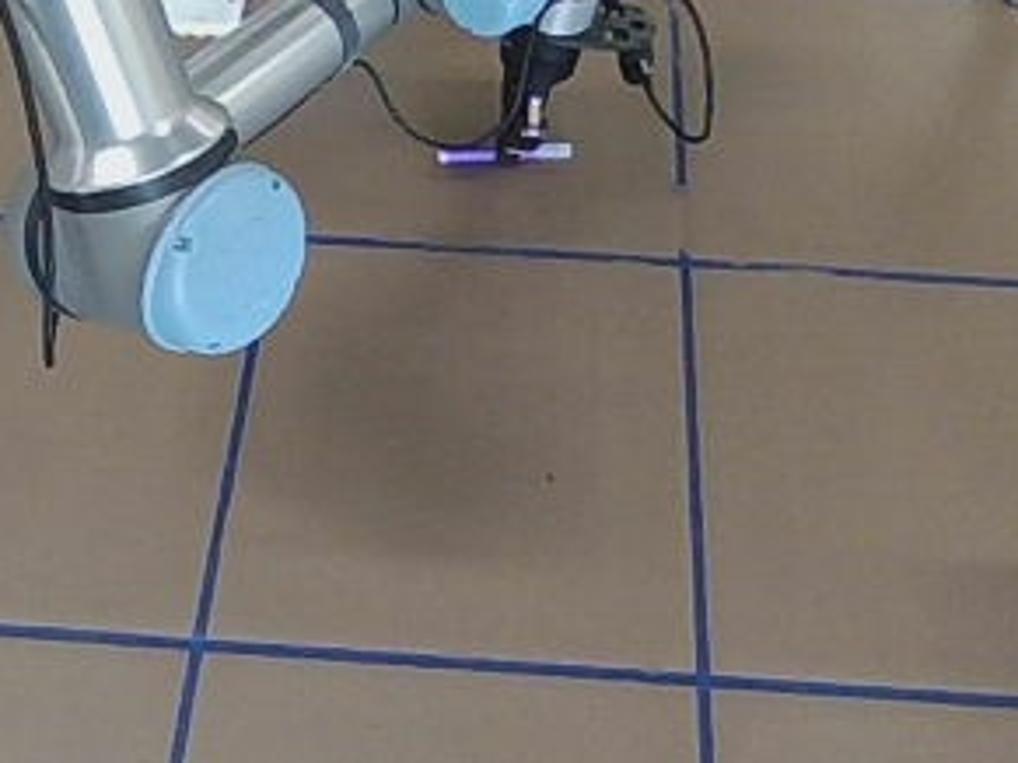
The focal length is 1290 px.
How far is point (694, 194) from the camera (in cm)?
129.2
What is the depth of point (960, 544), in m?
1.08
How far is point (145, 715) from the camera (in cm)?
99.2
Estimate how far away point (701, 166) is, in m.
1.31
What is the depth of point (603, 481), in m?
1.11
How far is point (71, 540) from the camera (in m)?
1.07
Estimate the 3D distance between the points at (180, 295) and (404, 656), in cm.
42.1
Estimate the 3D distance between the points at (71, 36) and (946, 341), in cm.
84.8
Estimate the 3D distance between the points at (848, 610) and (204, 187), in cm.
64.0
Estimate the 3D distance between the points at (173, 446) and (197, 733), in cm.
25.1
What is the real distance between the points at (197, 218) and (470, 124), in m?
0.64
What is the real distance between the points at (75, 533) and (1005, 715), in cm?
75.4
